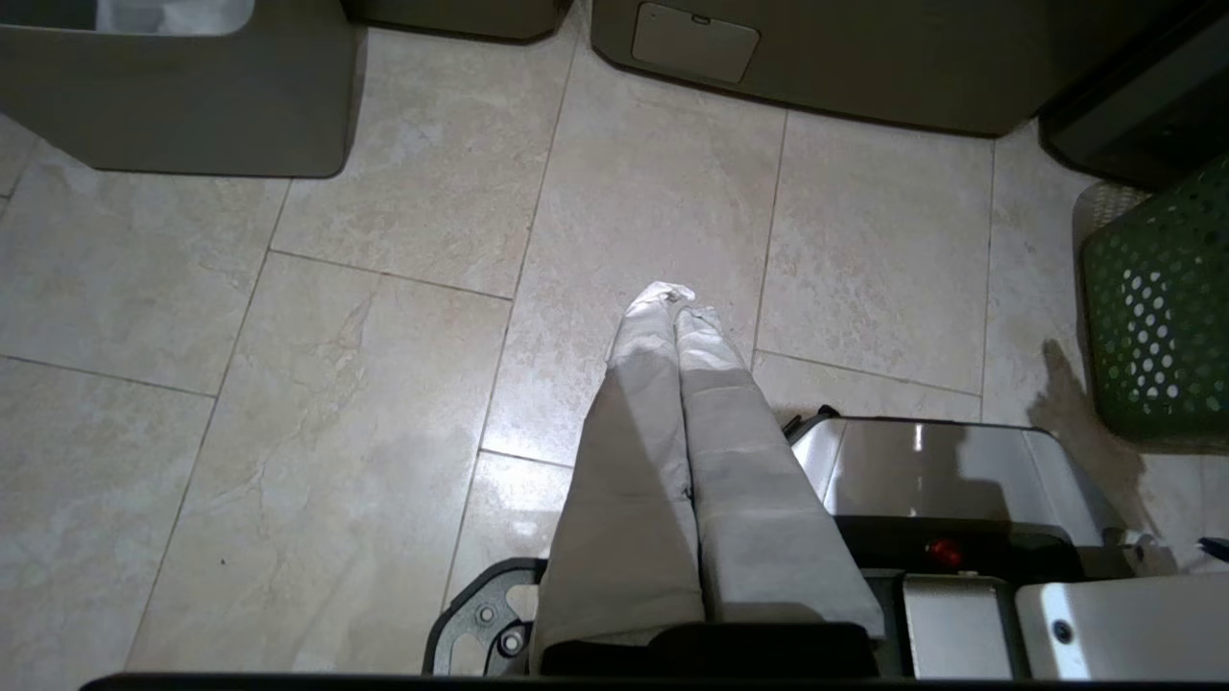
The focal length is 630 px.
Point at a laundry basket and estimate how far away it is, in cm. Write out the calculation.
Location: (1154, 257)
Endpoints: (1155, 196), (1155, 440)
Size in the image = 440 − 196 = 244 px
Actual size ≈ 32.1 cm
Distance = focal length × actual size ÷ size in the image = 630 × 32.1 ÷ 244 = 82.9 cm
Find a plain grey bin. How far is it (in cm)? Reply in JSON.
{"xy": [224, 104], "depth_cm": 68.8}
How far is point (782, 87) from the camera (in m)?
0.915
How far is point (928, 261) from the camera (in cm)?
93.3
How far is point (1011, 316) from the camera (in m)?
0.925
